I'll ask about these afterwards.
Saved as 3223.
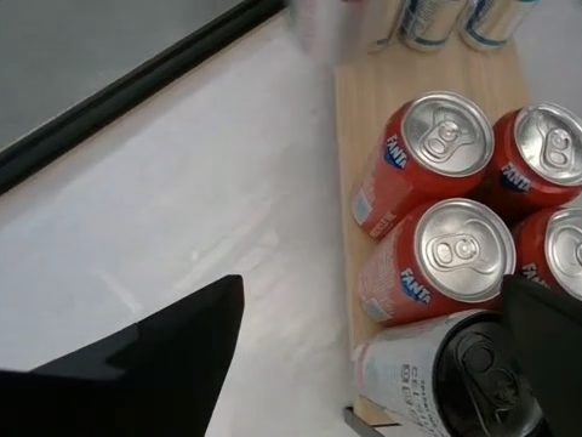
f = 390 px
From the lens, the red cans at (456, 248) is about 7.4 in away.
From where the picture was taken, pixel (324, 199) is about 14.5 in away.
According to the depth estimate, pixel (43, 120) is 14.8 in from the camera.
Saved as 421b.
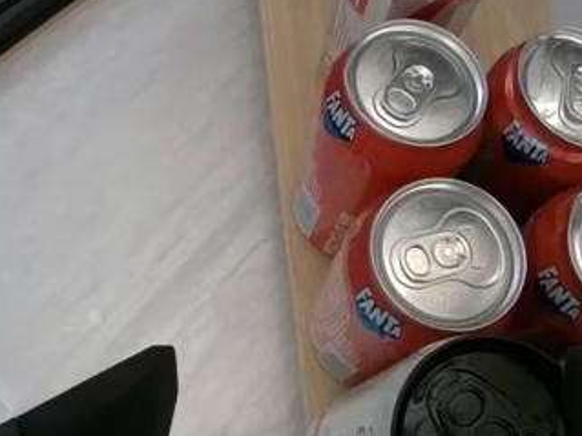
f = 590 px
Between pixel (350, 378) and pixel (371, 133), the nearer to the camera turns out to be pixel (371, 133).
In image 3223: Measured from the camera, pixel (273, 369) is 12.6 in away.
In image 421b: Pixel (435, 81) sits 8.7 in from the camera.
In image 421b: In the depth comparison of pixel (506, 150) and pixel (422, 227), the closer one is pixel (422, 227).
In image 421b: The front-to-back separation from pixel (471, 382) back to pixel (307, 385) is 5.8 in.
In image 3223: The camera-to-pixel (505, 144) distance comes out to 8.5 in.
